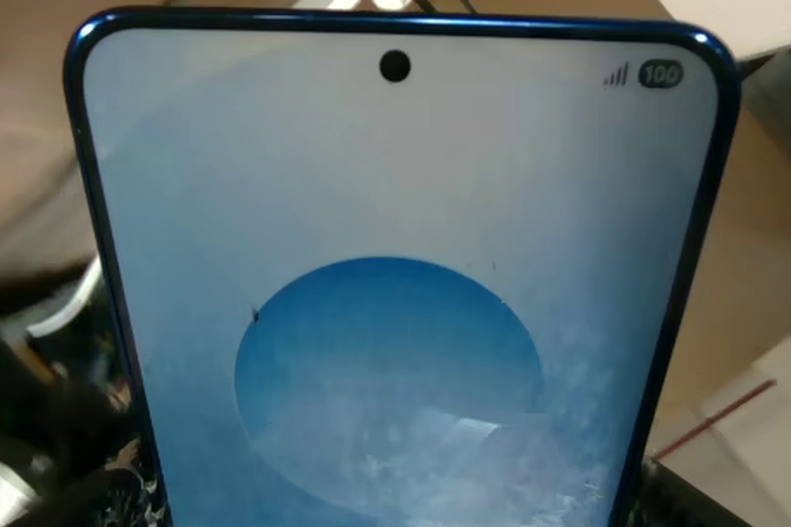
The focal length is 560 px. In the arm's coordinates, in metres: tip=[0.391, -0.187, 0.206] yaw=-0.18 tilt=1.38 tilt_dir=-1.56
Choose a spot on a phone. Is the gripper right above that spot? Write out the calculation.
Phone: at (392, 317)
Spot straight below the gripper: (390, 481)
Error right in the image ≈ 0.023 m
Error up in the image ≈ 0.011 m
Image right, in the arm's axes = (cos(yaw), sin(yaw)) = (cos(-0.18), sin(-0.18)) = (0.984, -0.179)
Image up, in the arm's axes = (-sin(yaw), cos(yaw)) = (0.179, 0.984)
Move = error right × image right + error up × image up = 0.023 × (0.984, -0.179) + 0.011 × (0.179, 0.984) = (0.025, 0.007) m
New position = tip + move = (0.391, -0.187) + (0.025, 0.007) = (0.416, -0.180) m
Distance to move = √(0.025² + 0.007²) = 0.026 m
Lined up (within 0.02 m)? 0.026 ≥ 0.02, so no
